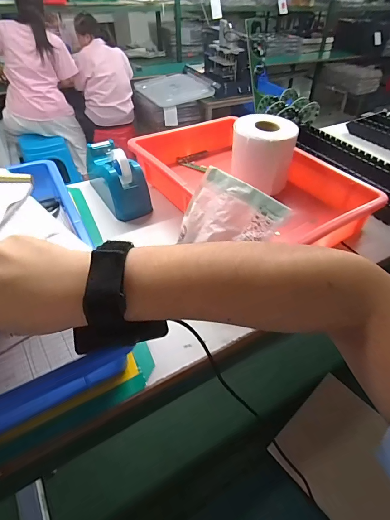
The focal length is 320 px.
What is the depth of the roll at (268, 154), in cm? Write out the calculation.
Endpoints: (267, 114), (267, 194)
Physical size ≈ 13.7 cm
Size in the image = 194 − 114 = 80 px
Distance from the camera = focal length × physical size / size in the image = 320 × 13.7 / 80 = 54.8 cm
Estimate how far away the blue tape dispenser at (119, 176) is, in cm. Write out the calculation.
Endpoints: (104, 141), (131, 220)
Physical size ≈ 13.4 cm
Size in the image = √((131 − 104)² + (220 − 141)²) = 83 px
Distance from the camera = focal length × physical size / size in the image = 320 × 13.4 / 83 = 51.7 cm
